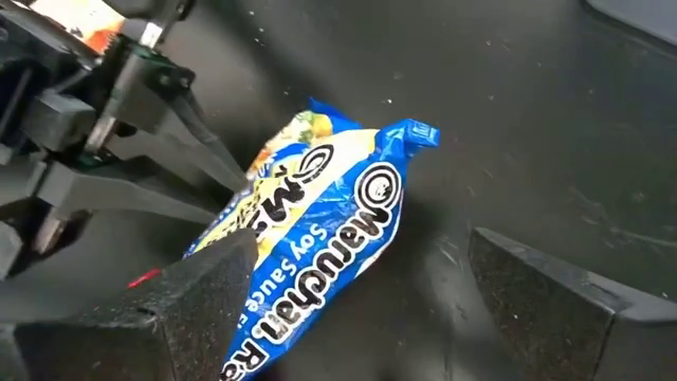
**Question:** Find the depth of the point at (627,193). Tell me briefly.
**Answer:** From the lens, the point at (627,193) is about 0.123 m away.

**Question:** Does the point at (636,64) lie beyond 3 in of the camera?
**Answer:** Yes.

